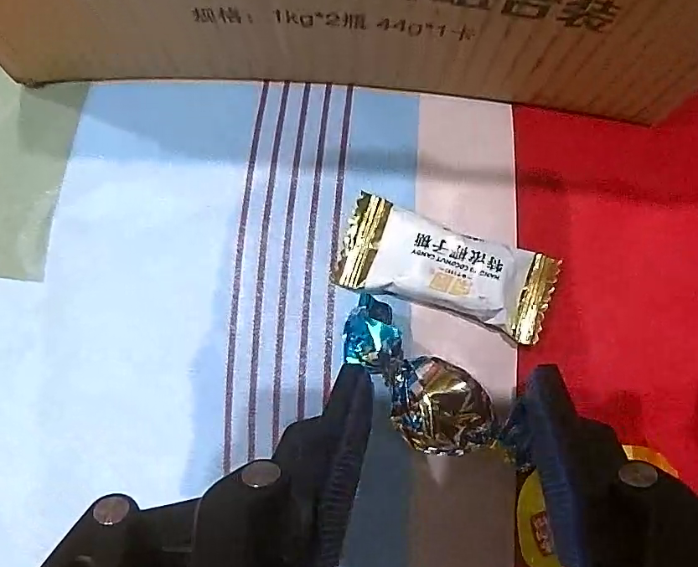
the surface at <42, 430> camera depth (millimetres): 131
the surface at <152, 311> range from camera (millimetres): 138
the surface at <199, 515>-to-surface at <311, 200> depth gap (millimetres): 69
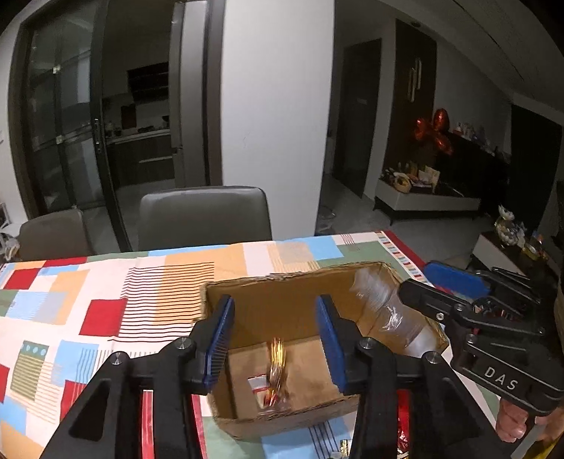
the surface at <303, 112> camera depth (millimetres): 1136
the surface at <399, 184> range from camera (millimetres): 2031
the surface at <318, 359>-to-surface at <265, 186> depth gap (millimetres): 1017
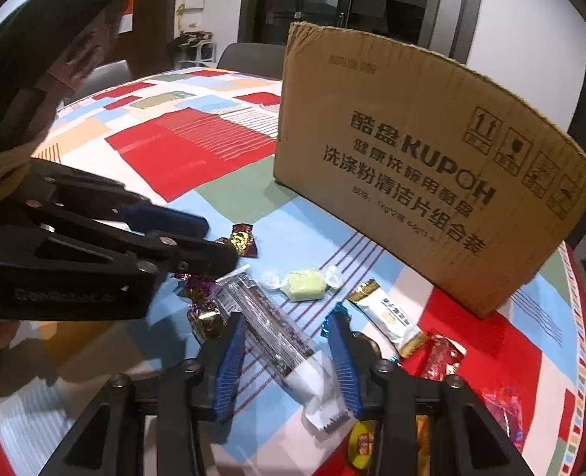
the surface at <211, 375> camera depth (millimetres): 72
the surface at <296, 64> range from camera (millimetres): 149
